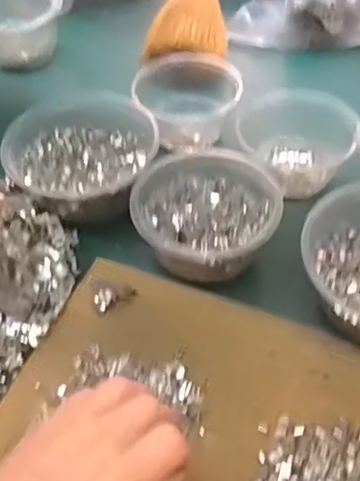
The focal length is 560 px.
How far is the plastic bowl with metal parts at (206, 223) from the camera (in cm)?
46.1
